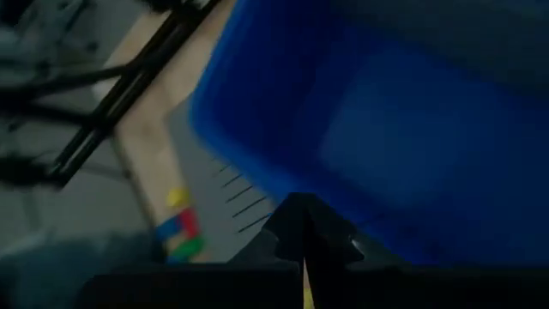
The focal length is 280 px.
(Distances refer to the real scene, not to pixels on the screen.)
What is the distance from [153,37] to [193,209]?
42.1 cm

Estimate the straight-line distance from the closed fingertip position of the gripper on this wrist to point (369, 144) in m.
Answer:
0.269

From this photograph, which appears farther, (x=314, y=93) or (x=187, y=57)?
(x=187, y=57)

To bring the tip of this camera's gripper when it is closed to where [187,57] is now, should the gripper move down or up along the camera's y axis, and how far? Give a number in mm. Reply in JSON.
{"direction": "up", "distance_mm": 244}

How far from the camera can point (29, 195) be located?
6.795 ft

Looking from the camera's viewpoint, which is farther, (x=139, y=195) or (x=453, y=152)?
(x=139, y=195)

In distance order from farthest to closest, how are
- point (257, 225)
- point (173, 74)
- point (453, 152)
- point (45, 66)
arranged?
point (45, 66)
point (173, 74)
point (257, 225)
point (453, 152)

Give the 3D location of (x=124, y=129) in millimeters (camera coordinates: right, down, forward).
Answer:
(-391, -67, 710)

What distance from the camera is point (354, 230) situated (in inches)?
2.86

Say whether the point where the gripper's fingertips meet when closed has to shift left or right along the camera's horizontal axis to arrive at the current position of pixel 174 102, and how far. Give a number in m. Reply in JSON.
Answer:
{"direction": "left", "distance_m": 0.248}

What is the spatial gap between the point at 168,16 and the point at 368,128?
554 millimetres

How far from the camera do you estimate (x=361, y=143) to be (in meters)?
0.356

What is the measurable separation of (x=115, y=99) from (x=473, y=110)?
758 mm

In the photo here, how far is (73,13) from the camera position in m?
2.146

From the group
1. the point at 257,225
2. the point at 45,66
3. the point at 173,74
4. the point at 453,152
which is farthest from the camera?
the point at 45,66

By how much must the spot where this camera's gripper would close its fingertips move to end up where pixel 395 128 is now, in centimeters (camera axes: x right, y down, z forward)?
(13.7, -5.2, 23.2)

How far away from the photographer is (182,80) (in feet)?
2.096

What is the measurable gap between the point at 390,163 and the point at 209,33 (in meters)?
0.491

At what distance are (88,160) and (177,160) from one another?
13.05 inches

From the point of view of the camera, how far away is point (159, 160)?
64.7 cm

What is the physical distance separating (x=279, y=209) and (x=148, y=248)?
0.616 m

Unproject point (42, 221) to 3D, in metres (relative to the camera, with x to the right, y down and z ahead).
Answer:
(-1.665, 0.472, 1.950)

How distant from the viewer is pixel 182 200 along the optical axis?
1.979ft

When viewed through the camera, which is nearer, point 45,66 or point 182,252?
point 182,252

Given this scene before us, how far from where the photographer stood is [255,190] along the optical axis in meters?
0.527

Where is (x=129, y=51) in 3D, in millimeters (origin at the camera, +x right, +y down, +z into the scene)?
(-377, -268, 707)

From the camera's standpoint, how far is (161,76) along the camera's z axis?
2.195 ft
